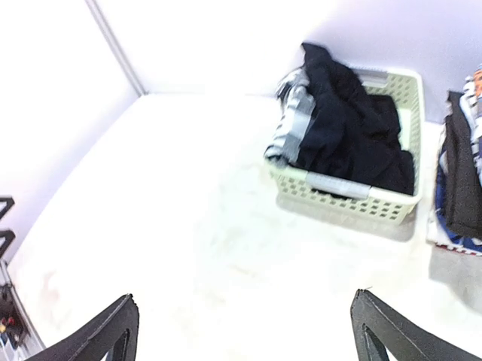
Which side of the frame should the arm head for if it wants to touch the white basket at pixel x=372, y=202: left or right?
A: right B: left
A: right

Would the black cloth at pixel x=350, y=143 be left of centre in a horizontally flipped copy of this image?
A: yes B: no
A: yes

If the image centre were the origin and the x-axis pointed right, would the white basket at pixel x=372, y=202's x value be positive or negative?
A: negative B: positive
B: positive

